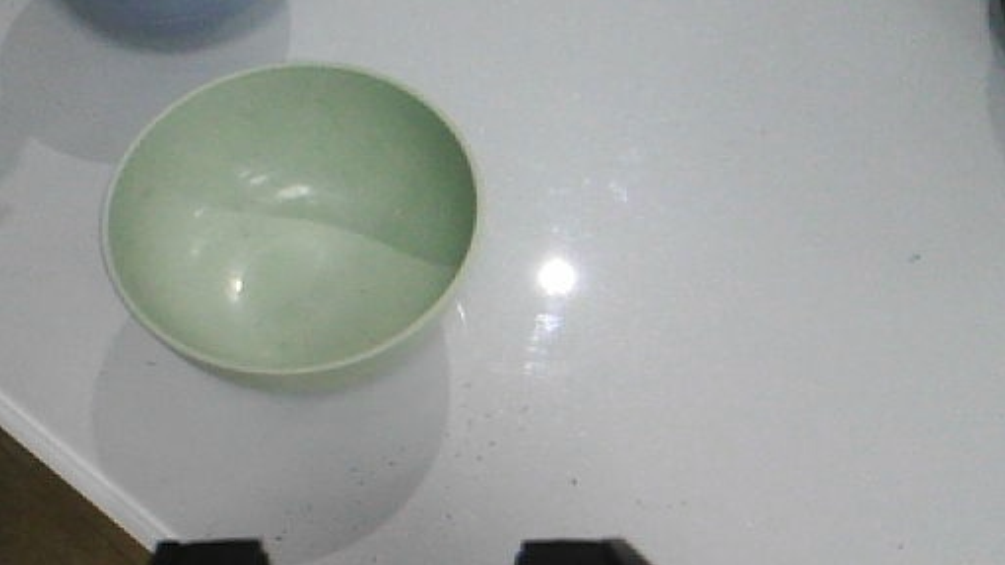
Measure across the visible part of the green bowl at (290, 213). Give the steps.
Actual size: about 13.0 cm
Edges: (105, 220), (475, 220)
Size in pixels = 475 - 105 = 370 px
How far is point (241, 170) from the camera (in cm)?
39.1
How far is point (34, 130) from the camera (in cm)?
43.7
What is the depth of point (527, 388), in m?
0.368
